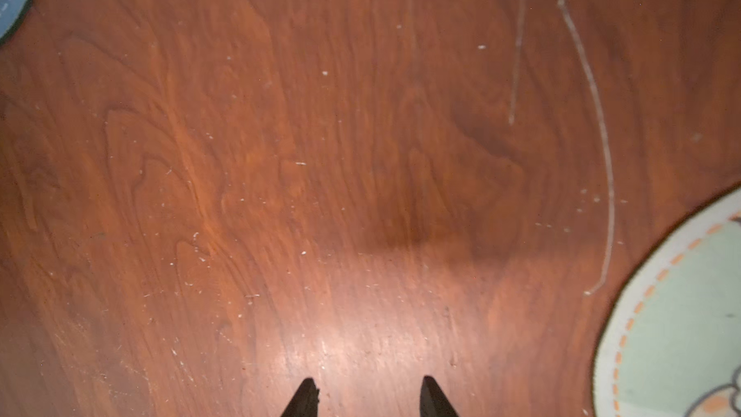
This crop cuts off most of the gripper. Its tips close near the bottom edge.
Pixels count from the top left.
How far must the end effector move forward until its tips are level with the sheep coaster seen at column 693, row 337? 2.9cm.
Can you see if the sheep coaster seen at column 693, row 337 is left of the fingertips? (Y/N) N.
